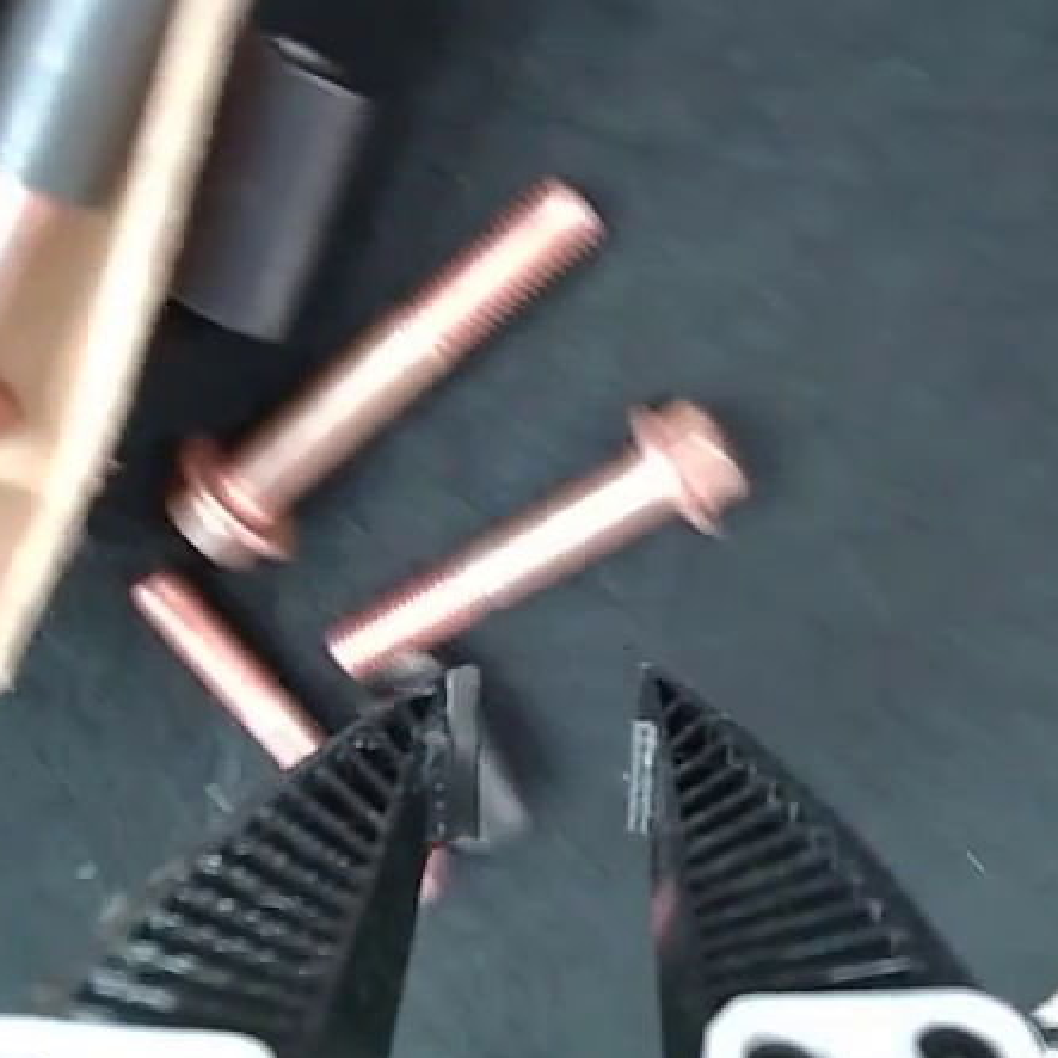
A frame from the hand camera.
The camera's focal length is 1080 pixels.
Operator: To keep a tool well away from the loose sleeve seen at (268, 187), on which side of the bolt seen at (538, 548) should it wait, left or right in the image?
(A) right (B) left
Robot: (A) right
Operator: If the bolt seen at (538, 548) and the loose sleeve seen at (268, 187) were both pushed rightward across the camera's view, which of the loose sleeve seen at (268, 187) or the bolt seen at (538, 548) would be in the lead?
(A) the bolt (B) the loose sleeve
Robot: (A) the bolt
